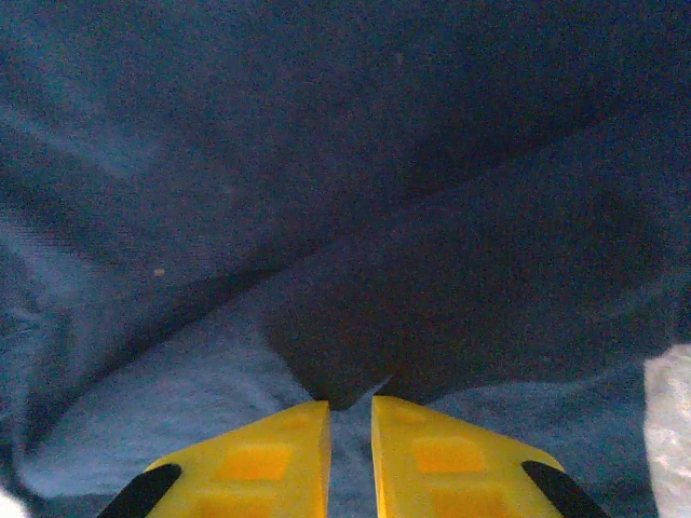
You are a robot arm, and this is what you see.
Prompt: Estimate the camera's range to the spot at (329, 227).
Response: About 8.7 centimeters from the camera.

Prompt: does the spot at (534, 300) sit further than 4 centimeters away from the lens
(Y/N)
Response: Y.

Prompt: Out of the spot at (476, 33) and the spot at (581, 448), which one is the farther away?
Response: The farther one is the spot at (581, 448).

Prompt: what depth is the spot at (349, 280) at
Response: Roughly 9.0 centimeters from the viewpoint.

Prompt: How far away does the spot at (240, 150) sit from the point where this was shot?
Response: 8.5 centimeters, roughly.

Prompt: In this picture, how far from the camera is the spot at (433, 466)?
Response: Approximately 7.3 centimeters.

Prompt: How far is the spot at (534, 300) away from the spot at (329, 227)?
Response: 4.4 centimeters or so.

